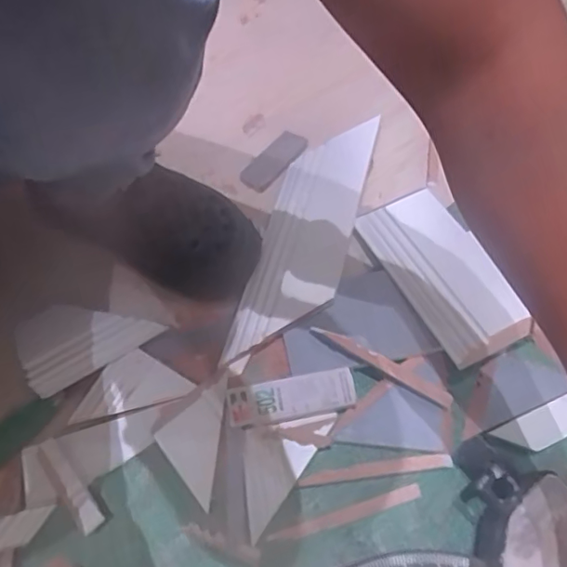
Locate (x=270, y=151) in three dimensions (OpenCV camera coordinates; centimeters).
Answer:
(-1.7, -17.2, 68.3)

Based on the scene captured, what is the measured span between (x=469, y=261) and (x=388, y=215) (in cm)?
10.4

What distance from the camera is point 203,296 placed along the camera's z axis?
1.802 feet

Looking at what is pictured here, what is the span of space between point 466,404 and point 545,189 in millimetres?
319

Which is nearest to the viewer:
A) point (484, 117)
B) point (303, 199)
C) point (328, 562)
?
point (484, 117)

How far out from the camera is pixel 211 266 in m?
0.558

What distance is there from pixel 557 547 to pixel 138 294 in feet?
1.520

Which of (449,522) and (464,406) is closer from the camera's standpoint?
(449,522)

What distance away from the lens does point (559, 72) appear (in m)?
0.246

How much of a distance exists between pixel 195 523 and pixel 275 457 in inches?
3.66

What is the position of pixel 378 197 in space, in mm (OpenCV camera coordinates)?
(119, -107, 657)

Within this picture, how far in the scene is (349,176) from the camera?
63.6 centimetres

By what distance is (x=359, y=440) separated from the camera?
1.680 feet

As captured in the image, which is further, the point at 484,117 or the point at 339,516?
the point at 339,516

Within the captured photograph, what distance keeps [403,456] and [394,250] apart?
0.219 metres

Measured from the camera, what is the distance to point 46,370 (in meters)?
0.538

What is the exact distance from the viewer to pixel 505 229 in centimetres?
28.4

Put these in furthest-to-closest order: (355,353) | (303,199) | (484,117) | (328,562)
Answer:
(303,199), (355,353), (328,562), (484,117)

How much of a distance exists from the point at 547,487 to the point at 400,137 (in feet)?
1.441

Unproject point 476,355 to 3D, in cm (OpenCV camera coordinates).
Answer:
(18.6, 7.0, 50.8)

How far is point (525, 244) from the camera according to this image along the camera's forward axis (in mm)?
281

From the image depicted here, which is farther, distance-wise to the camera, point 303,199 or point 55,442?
point 303,199

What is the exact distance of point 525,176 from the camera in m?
0.263
